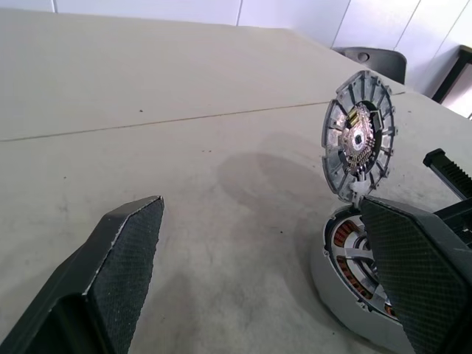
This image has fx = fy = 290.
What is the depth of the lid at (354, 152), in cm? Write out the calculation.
Physical size ≈ 9.0 cm
Opposite edges: (344, 200), (372, 72)
Size in pixels = √((372 - 344)² + (200 - 72)²) = 131 px
Distance from the camera = focal length × physical size / size in pixels = 290 × 9.0 / 131 = 19.9 cm
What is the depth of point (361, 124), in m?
0.206
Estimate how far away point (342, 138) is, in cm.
19.5
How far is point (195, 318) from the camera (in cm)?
15.5
